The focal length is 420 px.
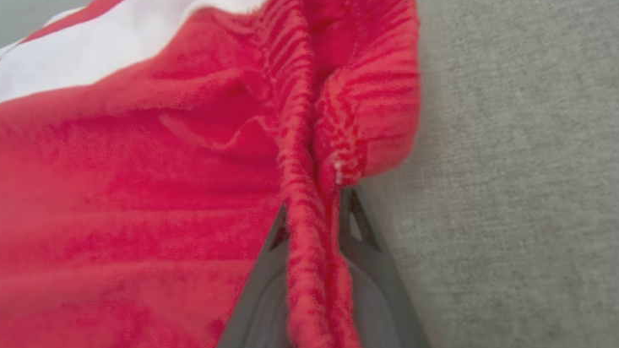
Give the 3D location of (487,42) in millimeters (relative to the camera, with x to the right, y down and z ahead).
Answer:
(50, -37, 111)

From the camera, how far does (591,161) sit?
0.087 metres

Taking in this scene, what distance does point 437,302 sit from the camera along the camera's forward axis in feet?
0.285

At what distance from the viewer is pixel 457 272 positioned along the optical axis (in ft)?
0.288

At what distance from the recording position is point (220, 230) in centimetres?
10.9

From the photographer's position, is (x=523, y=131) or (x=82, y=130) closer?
(x=523, y=131)

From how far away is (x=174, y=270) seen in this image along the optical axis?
0.109m

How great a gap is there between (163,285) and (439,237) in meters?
0.069

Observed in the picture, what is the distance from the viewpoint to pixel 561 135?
0.301ft

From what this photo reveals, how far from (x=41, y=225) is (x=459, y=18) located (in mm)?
142

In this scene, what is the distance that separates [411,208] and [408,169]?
0.033 feet

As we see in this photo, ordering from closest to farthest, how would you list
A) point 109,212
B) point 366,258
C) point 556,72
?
point 366,258, point 556,72, point 109,212

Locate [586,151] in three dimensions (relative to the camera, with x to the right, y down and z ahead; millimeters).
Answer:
(63, -5, 88)

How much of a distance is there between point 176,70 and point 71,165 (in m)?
0.048

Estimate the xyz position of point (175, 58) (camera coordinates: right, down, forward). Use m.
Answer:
(-0.040, -0.035, 0.124)

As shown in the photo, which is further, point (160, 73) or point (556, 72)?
point (160, 73)

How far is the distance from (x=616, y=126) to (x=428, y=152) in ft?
0.140

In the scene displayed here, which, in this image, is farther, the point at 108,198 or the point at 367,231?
the point at 108,198

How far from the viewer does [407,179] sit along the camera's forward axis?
10.0 centimetres

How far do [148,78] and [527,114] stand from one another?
0.358 feet

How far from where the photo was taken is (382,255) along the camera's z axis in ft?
0.252

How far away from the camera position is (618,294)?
2.98 inches

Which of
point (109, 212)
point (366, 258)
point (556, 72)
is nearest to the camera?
point (366, 258)
